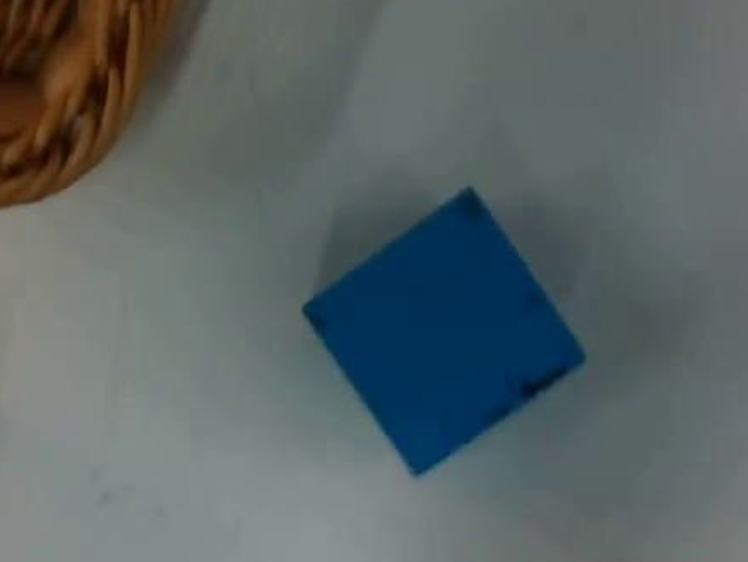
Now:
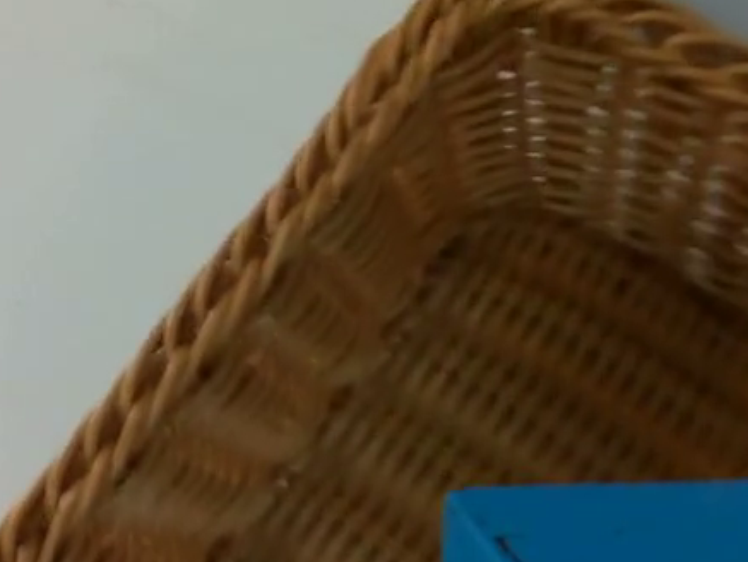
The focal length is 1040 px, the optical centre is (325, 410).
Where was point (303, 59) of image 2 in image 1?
out of view
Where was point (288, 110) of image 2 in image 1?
out of view
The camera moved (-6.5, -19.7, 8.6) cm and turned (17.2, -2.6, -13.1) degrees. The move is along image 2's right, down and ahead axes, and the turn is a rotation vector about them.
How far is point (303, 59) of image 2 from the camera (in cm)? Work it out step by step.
In image 1: out of view, so can't triangulate
Depth by eye ≈ 30.9 cm
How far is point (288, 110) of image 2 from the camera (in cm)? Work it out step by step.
In image 1: out of view, so can't triangulate
Depth by eye ≈ 30.5 cm
